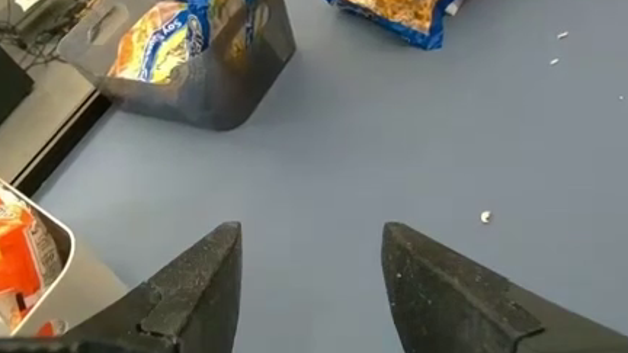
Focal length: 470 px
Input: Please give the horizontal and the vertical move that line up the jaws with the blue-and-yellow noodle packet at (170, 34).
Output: left by 10.9 cm / up by 1.4 cm
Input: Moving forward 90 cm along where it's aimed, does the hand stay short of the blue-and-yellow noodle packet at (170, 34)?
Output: nope
